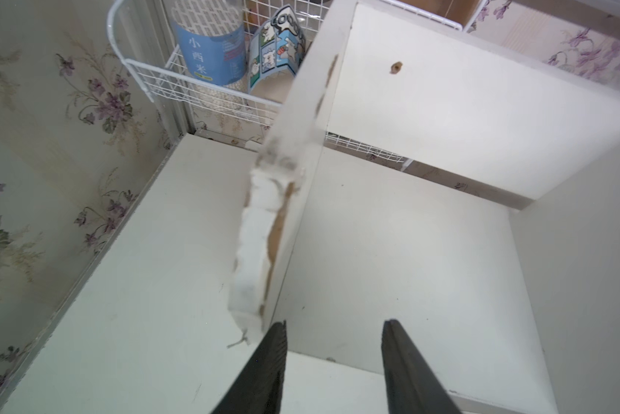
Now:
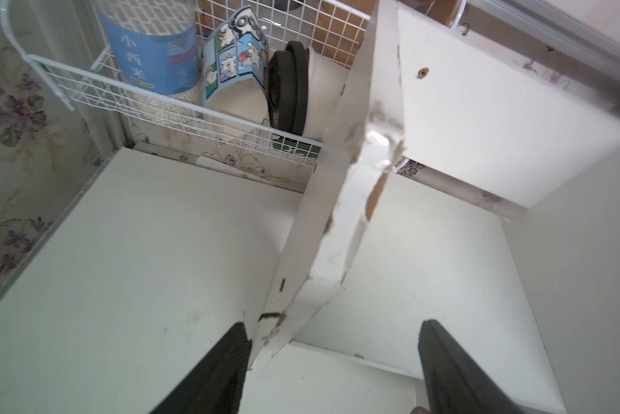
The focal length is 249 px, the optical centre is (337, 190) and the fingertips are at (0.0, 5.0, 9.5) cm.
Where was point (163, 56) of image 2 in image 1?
[219, 53]
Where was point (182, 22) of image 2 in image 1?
[233, 24]
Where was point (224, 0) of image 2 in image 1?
out of view
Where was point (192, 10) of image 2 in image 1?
[241, 11]
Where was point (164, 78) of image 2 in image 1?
[220, 71]
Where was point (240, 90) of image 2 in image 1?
[277, 79]
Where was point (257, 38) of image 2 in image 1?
[294, 33]
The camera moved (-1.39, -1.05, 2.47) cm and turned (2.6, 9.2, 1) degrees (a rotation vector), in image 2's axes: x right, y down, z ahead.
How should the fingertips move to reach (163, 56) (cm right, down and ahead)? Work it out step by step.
In image 1: (219, 53)
Lens distortion: small
Corrected for the turn = (219, 53) rotated by (-2.6, -9.2, -1) degrees = (167, 58)
Parallax in x = 167 − 163 = 4 px, too small to triangulate
Depth by eye ≈ 18.1 cm
Right of the camera ≈ -12.7 cm
Down from the camera ≈ -9.2 cm
Offset = (right, down, depth) − fingertips = (-12.7, -9.2, 18.1) − (0.0, 5.0, 9.5) = (-12.7, -14.2, 8.6) cm
Between the fingers? no
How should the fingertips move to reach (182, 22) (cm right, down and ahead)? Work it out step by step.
In image 1: (233, 24)
Lens distortion: small
Corrected for the turn = (233, 24) rotated by (-2.6, -9.2, -1) degrees = (183, 29)
Parallax in y = 29 − 22 = 7 px, too small to triangulate
Depth by eye ≈ 17.5 cm
Right of the camera ≈ -10.9 cm
Down from the camera ≈ -11.1 cm
Offset = (right, down, depth) − fingertips = (-10.9, -11.1, 17.5) − (0.0, 5.0, 9.5) = (-10.9, -16.1, 8.0) cm
Between the fingers? no
